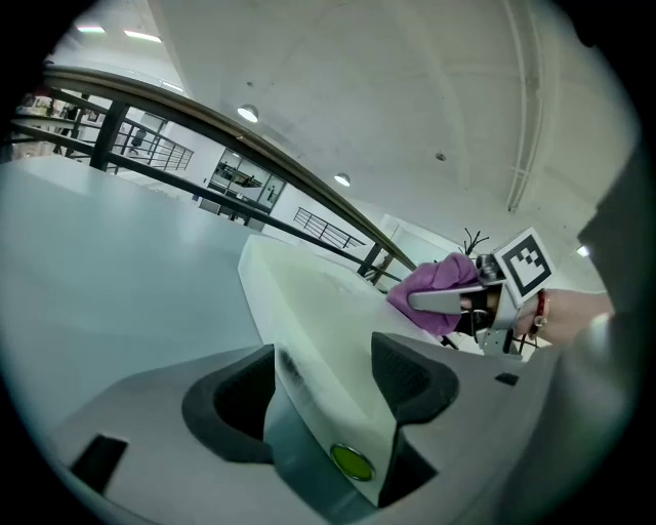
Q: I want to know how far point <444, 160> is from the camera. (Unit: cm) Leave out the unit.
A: 251.3
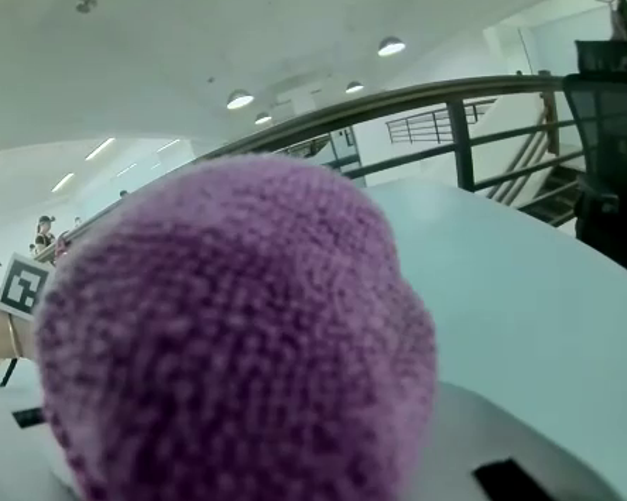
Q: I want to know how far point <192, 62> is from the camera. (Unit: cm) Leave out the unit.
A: 254.6
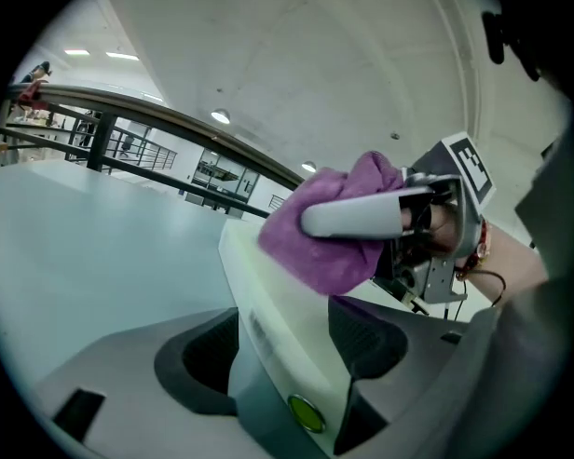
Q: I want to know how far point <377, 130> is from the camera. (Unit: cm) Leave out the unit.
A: 257.8
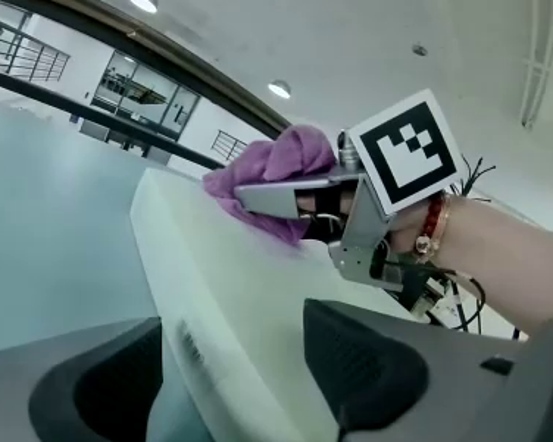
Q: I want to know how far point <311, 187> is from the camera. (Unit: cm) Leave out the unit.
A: 17.6
